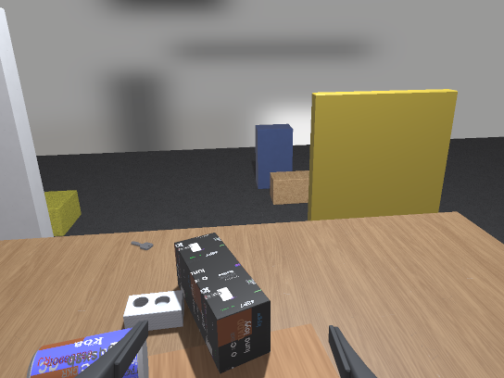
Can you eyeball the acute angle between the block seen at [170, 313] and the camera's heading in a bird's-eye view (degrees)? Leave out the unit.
83
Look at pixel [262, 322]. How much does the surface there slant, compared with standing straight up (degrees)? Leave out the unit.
0
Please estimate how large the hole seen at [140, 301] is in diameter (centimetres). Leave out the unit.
2
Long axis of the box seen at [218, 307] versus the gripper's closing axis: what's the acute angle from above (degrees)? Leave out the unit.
62
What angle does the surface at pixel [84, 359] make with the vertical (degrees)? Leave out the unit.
68
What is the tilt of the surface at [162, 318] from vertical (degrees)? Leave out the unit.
0
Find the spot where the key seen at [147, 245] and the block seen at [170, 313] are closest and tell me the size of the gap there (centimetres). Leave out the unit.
17
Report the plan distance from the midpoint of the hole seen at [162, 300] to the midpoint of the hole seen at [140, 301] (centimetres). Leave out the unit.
3
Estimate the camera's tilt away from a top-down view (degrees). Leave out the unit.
67
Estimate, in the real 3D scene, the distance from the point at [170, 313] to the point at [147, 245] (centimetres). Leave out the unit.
23
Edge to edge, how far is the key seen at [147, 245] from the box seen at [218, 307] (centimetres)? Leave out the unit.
14
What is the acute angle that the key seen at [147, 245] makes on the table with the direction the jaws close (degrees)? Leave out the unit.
23
